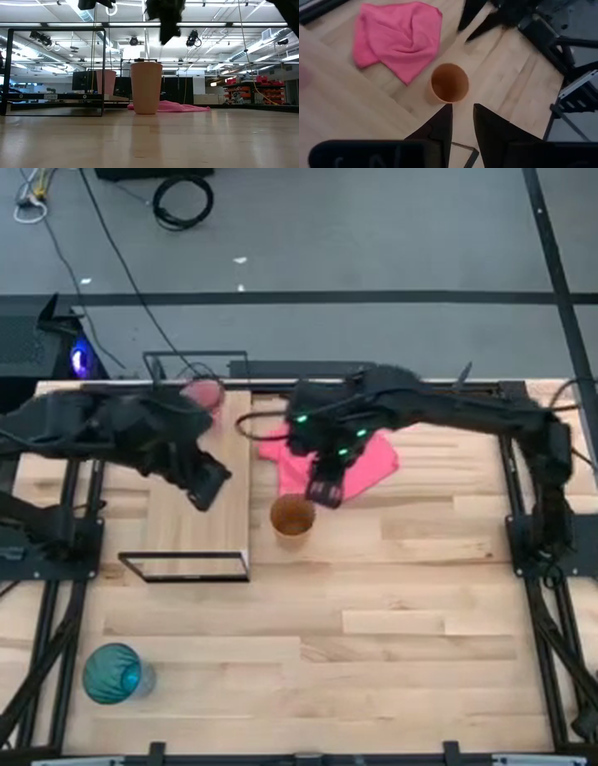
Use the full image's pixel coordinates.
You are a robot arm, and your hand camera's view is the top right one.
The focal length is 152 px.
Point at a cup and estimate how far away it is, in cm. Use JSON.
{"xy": [448, 83], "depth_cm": 40.1}
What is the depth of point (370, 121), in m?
0.308
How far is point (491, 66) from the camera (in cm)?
52.2
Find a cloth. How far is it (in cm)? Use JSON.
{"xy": [394, 34], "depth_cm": 40.2}
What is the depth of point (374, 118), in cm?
31.2
